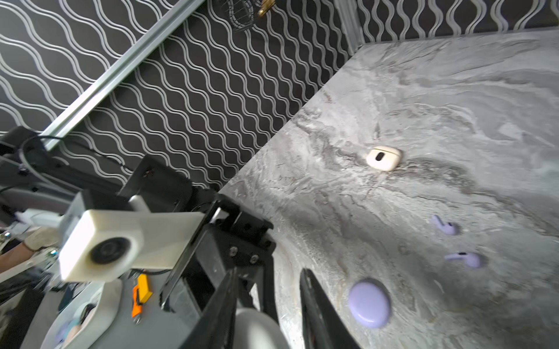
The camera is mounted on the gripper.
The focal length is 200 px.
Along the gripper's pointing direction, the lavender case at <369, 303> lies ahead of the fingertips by 0.09 m.
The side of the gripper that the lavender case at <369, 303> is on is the right.
